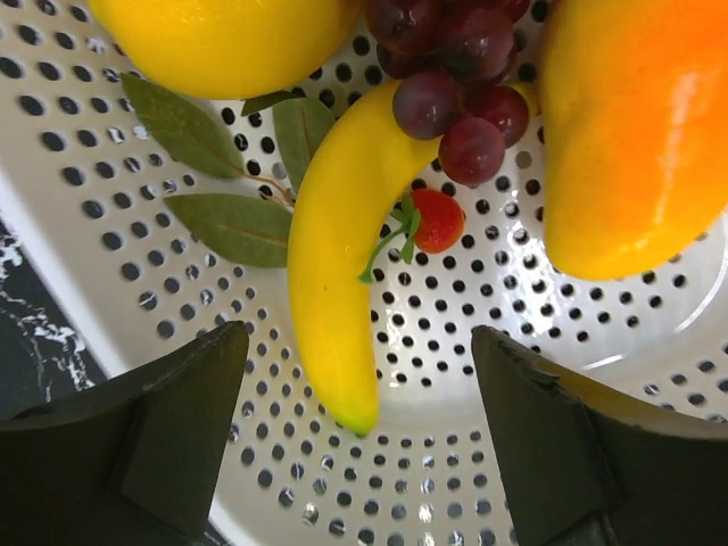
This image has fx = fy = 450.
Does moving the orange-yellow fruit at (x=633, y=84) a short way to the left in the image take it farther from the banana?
no

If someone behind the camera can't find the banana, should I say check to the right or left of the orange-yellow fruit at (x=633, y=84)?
left

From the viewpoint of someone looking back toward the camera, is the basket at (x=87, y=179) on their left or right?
right

